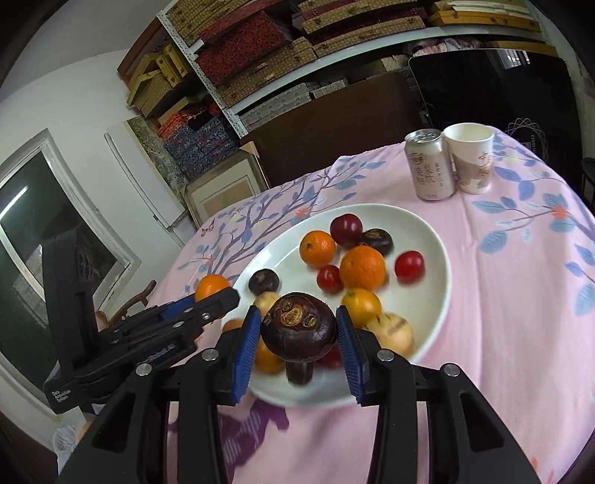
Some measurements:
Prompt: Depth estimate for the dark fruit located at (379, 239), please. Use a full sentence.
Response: Measured from the camera, the dark fruit located at (379, 239) is 24.2 cm away.

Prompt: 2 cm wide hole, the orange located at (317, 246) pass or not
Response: nope

